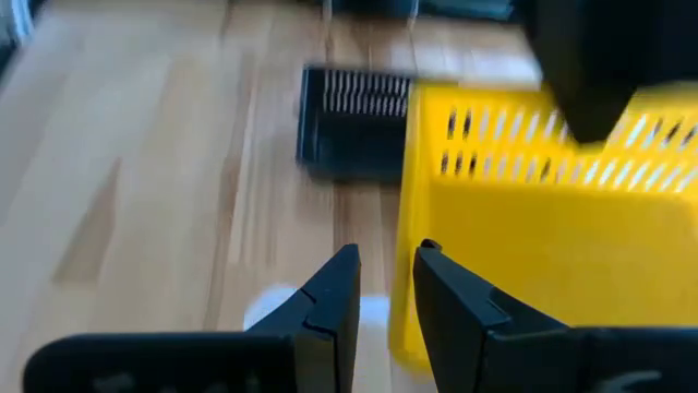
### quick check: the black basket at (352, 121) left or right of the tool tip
I'd say left.

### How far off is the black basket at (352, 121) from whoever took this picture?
Its depth is about 36.7 centimetres.

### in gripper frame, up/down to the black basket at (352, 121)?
0.1 centimetres up relative to the gripper axis.

